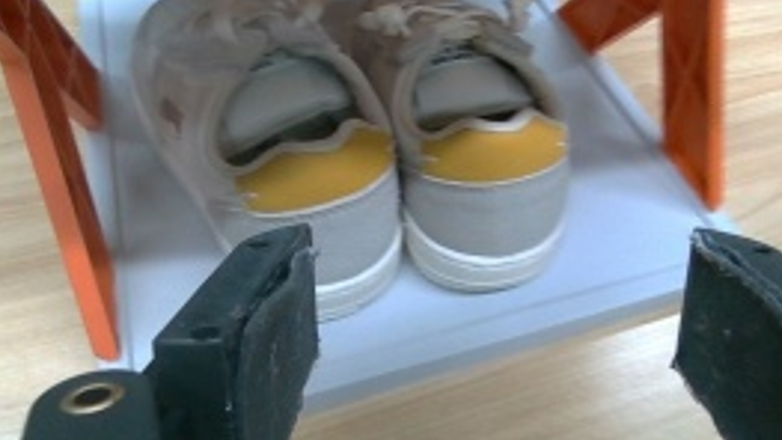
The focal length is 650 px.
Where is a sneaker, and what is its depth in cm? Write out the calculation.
Pixel: (465, 93)
Edges: (398, 148), (559, 107)
Size in pixels = sqrt((559 - 398)^2 + (148 - 107)^2) = 166 px
True size ≈ 5.6 cm
Distance = focal length * true size / size in pixels = 650 * 5.6 / 166 = 21.9 cm
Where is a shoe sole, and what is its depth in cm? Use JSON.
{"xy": [471, 272], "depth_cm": 22.2}
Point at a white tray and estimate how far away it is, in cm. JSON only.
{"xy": [429, 331], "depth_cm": 22.6}
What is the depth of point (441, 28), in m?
0.23
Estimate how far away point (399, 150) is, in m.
0.21
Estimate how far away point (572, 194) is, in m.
0.27
